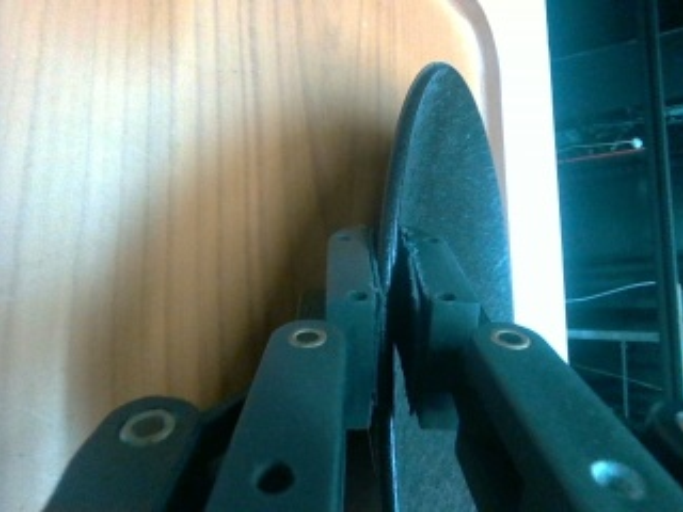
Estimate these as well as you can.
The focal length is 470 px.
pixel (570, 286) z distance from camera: 1591 mm
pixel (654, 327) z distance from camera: 1444 mm
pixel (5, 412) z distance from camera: 81 mm
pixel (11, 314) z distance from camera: 83 mm
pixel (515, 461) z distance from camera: 55 mm
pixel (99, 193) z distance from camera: 97 mm
